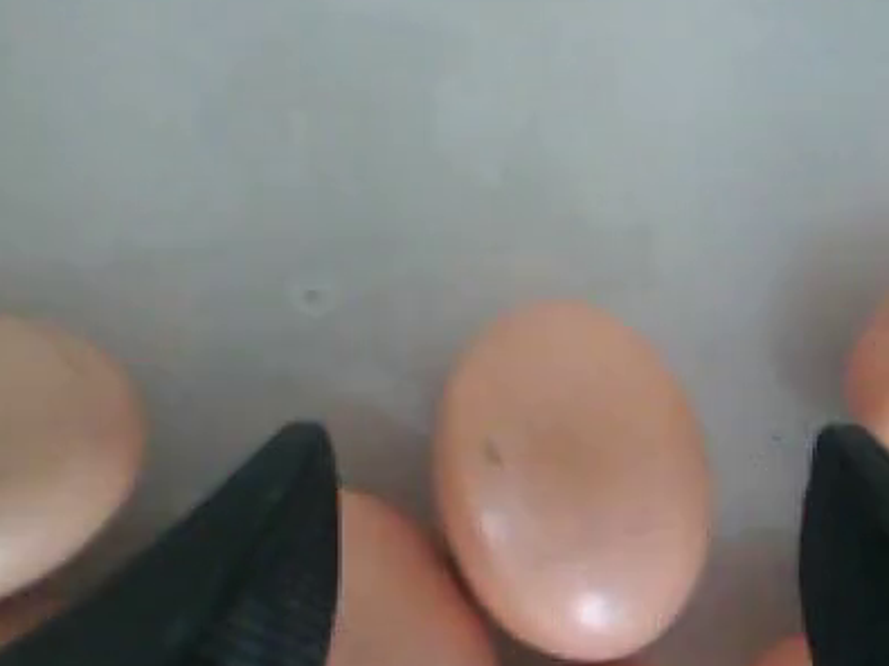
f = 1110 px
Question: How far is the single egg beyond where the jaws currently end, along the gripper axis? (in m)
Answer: approximately 0.034 metres

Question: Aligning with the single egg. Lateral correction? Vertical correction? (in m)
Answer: left: 0.000 metres, down: 0.024 metres

